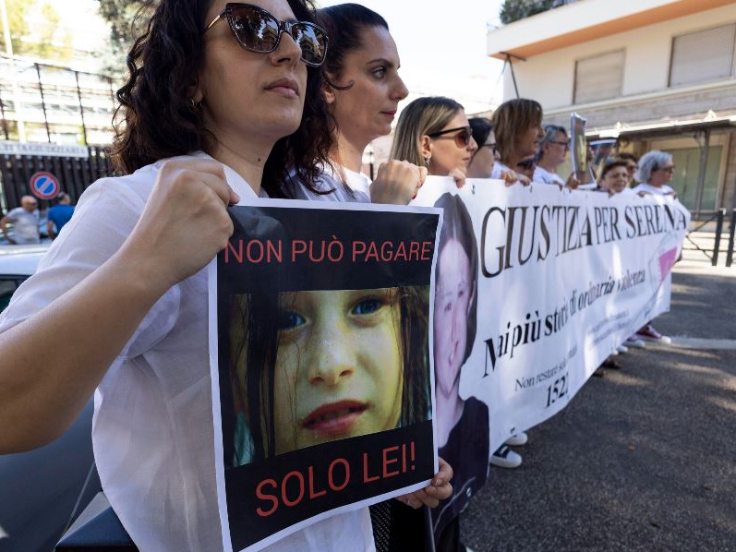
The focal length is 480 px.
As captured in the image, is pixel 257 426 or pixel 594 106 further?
pixel 594 106

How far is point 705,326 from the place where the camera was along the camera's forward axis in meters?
5.75

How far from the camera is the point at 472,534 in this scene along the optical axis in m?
2.34

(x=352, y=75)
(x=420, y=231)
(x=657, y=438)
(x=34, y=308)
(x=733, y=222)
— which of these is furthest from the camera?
(x=733, y=222)

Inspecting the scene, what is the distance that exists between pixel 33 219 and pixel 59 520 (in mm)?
10431

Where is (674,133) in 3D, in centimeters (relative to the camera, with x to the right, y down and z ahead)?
(1059, -493, 1658)

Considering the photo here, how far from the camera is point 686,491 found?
2.61 m

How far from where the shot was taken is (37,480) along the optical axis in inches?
67.2

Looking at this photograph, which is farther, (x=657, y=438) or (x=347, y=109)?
(x=657, y=438)

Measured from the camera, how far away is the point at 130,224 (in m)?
0.68

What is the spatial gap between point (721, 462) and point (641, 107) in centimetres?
1858

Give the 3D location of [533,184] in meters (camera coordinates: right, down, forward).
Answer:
(0.83, -0.46, 2.41)

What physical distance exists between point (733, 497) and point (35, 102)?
46.6 m

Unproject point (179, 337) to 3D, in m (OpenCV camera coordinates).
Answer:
(-0.30, 0.10, 0.75)

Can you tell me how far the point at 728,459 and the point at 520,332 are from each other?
1821mm

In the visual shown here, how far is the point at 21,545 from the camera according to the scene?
1579 mm

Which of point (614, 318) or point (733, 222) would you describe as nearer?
point (614, 318)

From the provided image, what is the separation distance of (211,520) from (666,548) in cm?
229

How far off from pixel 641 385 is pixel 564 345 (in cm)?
184

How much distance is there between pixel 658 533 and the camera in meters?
2.29

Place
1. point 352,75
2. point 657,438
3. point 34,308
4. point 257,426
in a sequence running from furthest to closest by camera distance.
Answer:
point 657,438
point 352,75
point 257,426
point 34,308

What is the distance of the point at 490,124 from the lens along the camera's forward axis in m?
3.12

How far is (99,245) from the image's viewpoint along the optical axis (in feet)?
2.11
